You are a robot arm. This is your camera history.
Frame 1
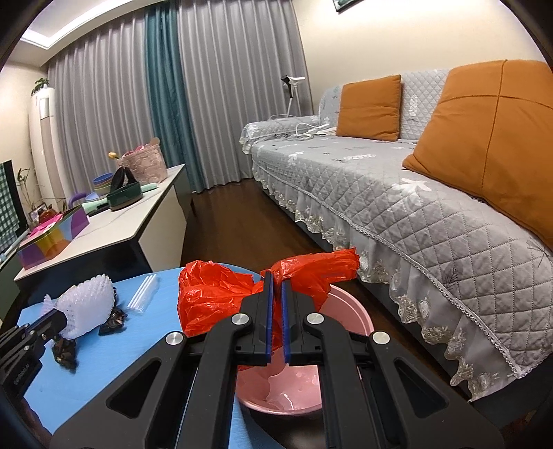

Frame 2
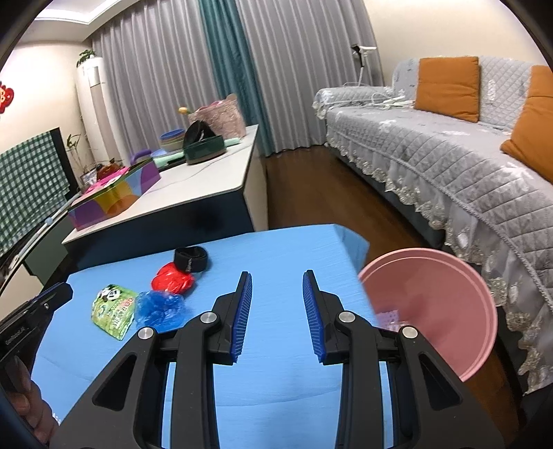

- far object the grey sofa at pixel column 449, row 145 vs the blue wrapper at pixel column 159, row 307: the grey sofa
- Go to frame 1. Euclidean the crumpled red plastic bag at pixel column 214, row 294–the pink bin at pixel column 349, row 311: 0.27 m
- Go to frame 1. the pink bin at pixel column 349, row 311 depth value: 0.32 m
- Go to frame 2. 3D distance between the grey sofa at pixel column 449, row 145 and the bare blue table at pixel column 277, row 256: 0.52 m
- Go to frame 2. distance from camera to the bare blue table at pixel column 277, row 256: 0.33 m
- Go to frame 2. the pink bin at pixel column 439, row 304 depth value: 0.30 m
